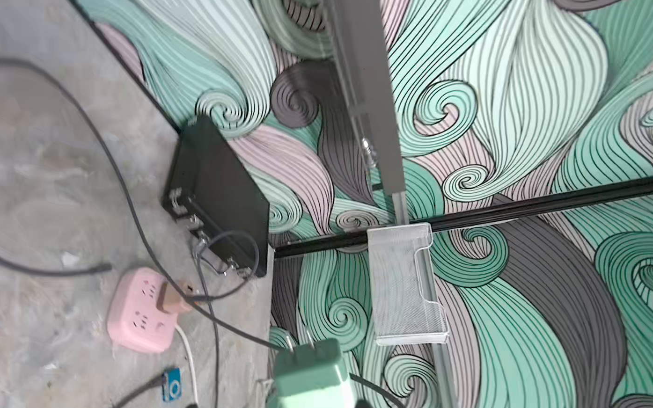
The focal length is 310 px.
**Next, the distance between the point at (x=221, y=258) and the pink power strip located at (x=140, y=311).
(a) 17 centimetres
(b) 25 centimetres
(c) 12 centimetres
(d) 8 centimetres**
b

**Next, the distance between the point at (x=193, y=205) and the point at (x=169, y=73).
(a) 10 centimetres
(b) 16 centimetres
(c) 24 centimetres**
c

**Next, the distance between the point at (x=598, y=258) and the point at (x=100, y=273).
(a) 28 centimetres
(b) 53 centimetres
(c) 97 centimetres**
c

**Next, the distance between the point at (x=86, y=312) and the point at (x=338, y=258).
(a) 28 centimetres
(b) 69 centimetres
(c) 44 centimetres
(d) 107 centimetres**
b

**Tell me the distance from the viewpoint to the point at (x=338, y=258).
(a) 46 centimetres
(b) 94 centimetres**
b

